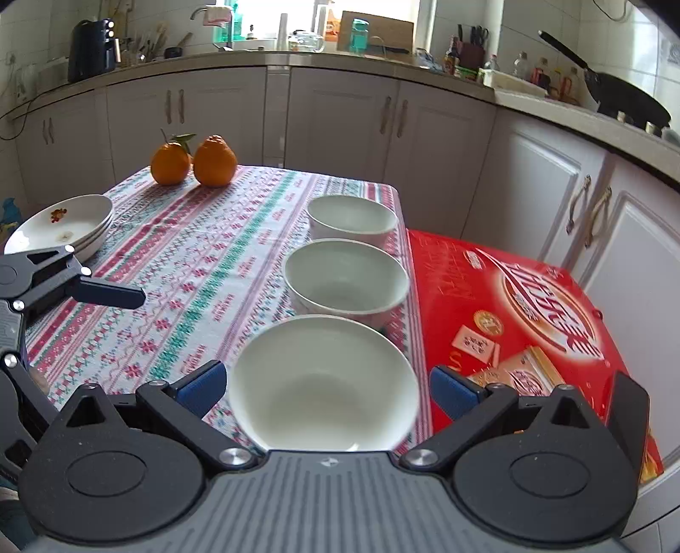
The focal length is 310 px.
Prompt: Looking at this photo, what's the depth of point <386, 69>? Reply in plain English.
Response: 85.0 centimeters from the camera.

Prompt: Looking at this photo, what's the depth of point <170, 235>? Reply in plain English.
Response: 38.3 centimeters from the camera.

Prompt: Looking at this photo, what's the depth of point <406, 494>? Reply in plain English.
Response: 4.5 centimeters from the camera.

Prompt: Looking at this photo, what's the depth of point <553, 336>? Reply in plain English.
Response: 32.4 centimeters from the camera.

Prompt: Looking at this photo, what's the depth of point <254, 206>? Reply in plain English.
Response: 47.4 centimeters from the camera.

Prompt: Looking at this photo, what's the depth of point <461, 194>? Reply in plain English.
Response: 112.9 centimeters from the camera.

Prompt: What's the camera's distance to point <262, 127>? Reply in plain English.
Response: About 103.5 centimeters.

